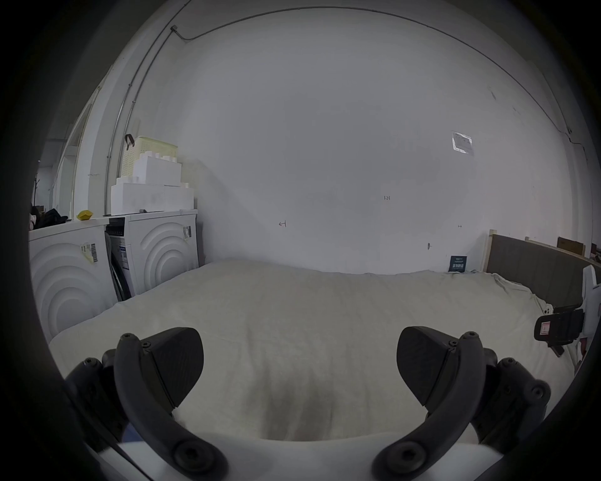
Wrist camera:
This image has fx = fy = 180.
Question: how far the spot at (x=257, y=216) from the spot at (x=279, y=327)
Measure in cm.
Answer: 78.1 centimeters

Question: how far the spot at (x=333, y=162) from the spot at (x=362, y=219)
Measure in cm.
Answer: 38.3 centimeters

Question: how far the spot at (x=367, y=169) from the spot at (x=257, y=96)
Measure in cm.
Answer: 93.7 centimeters

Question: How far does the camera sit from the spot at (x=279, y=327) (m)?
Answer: 0.477 meters

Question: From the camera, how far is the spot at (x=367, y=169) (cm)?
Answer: 96.8 centimeters

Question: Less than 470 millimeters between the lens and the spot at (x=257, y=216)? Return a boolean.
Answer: false

